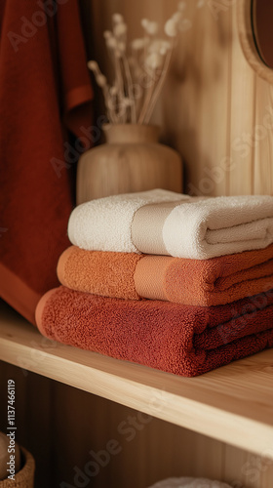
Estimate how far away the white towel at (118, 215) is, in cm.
70.8
